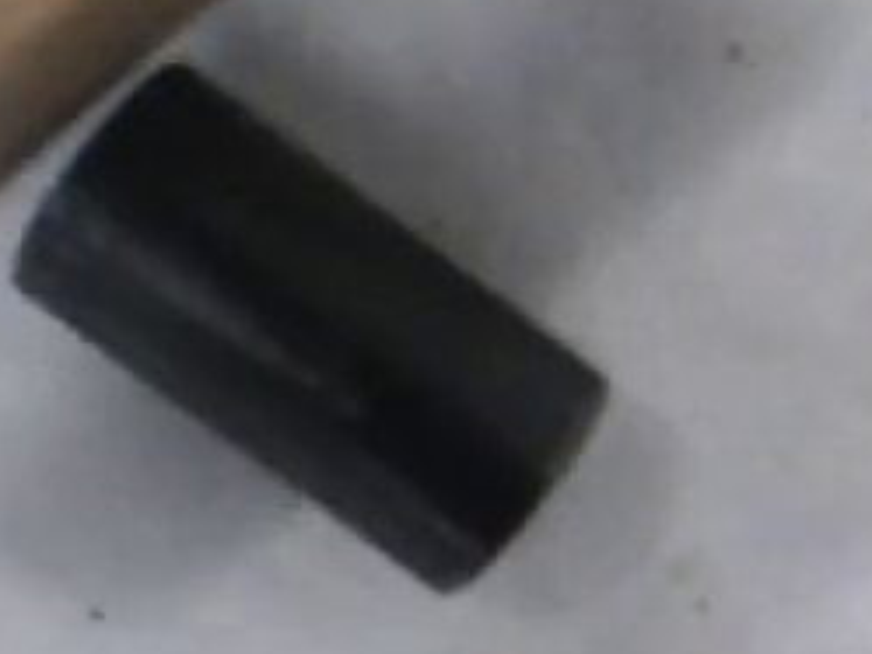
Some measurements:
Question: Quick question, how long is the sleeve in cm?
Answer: 3.4

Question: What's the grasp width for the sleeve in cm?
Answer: 1.7

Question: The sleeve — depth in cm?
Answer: 10.2

